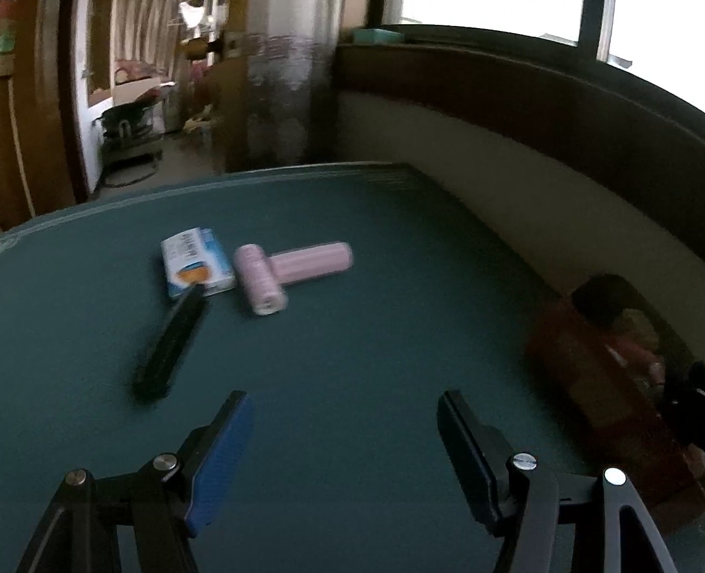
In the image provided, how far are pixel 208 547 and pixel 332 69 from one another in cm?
82.1

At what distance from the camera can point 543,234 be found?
1.259 feet

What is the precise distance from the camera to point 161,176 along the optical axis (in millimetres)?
2330

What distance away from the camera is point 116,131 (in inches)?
80.42

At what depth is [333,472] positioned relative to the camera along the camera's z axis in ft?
0.55

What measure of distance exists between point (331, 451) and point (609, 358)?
0.686 feet

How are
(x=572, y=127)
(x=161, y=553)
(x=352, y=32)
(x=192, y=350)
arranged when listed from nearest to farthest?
(x=161, y=553) < (x=192, y=350) < (x=572, y=127) < (x=352, y=32)

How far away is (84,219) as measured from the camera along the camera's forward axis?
32.9cm

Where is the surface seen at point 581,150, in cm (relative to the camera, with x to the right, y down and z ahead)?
(26.8, -16.4, 29.7)

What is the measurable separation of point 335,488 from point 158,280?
0.24 m

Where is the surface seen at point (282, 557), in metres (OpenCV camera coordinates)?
(-0.035, 0.138, 0.125)

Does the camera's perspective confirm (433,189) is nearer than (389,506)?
No

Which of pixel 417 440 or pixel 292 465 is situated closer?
pixel 292 465

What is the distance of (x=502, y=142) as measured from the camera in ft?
1.30

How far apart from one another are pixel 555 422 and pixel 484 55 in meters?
0.45

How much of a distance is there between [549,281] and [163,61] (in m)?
4.68

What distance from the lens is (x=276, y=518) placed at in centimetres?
14.2

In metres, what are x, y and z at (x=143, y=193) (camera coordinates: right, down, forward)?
(-0.293, -0.136, 0.390)

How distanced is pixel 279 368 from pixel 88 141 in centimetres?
278.8

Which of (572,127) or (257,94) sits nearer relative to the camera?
(572,127)

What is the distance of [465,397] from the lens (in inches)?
8.68

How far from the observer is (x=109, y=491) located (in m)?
0.06

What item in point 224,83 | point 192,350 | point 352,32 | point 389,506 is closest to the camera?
point 389,506
